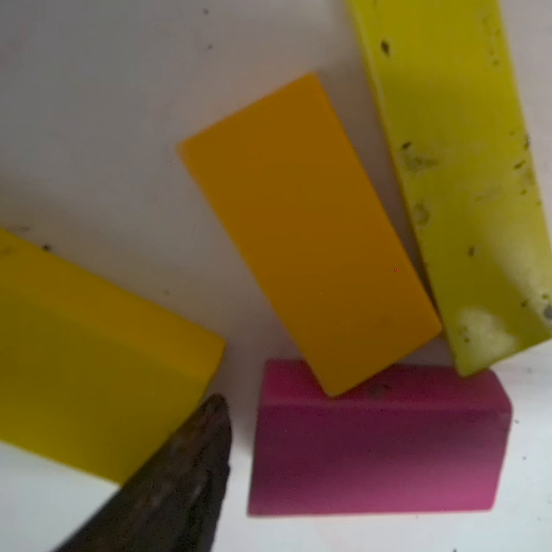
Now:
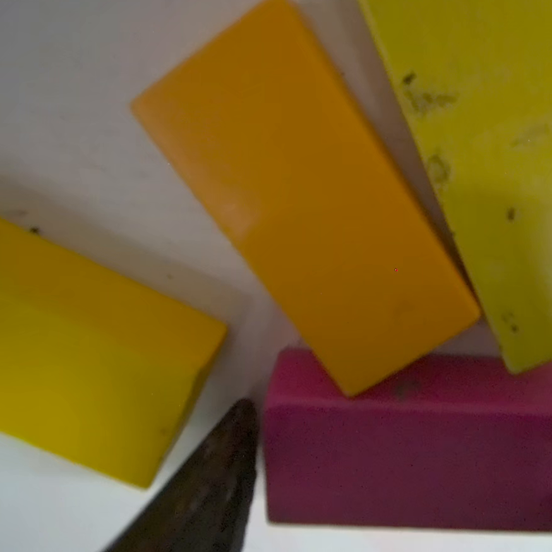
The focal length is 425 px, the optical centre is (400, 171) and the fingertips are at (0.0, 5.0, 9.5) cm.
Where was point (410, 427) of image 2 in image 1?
[380, 421]
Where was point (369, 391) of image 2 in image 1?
[349, 393]
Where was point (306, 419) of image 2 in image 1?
[293, 418]
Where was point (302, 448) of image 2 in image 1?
[288, 443]
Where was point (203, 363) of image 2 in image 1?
[211, 372]
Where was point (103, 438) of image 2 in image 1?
[107, 444]
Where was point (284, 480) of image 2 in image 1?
[268, 474]
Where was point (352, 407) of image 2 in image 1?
[334, 406]
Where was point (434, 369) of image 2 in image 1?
[399, 375]
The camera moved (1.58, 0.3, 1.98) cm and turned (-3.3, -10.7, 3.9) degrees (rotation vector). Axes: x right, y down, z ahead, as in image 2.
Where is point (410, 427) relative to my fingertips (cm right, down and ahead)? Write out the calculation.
In image 1: (380, 421)
Lens distortion: small
Without the rotation = (380, 421) rotated by (3.3, 10.7, -3.9) degrees = (475, 390)
Disparity in x = 475 - 410 = 65 px
Pixels from centre = 475 - 400 = 75 px
Depth = (focal length · move right - pixels from centre · move ahead) / disparity = (425 · 1.58 - 75 · 1.98) / 65 = (671.5 - 148.5) / 65 = 523 / 65 = 8.0 cm
Right of the camera ≈ 0.2 cm
Down from the camera ≈ 4.6 cm
Offset = (right, down, depth) - fingertips = (0.2, 4.6, 8.0) - (0.0, 5.0, 9.5) = (0.2, -0.4, -1.5) cm
Between the fingers? maybe
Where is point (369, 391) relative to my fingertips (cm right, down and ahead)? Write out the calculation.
In image 1: (349, 393)
Lens distortion: small
Without the rotation = (349, 393) rotated by (3.3, 10.7, -3.9) degrees = (443, 363)
Disparity in x = 443 - 369 = 74 px
Pixels from centre = 443 - 400 = 43 px
Depth = (focal length · move right - pixels from centre · move ahead) / disparity = (425 · 1.58 - 43 · 1.98) / 74 = (671.5 - 85.14) / 74 = 586.36 / 74 = 7.9 cm
Right of the camera ≈ -0.6 cm
Down from the camera ≈ 3.9 cm
Offset = (right, down, depth) - fingertips = (-0.6, 3.9, 7.9) - (0.0, 5.0, 9.5) = (-0.6, -1.1, -1.6) cm
Between the fingers? maybe
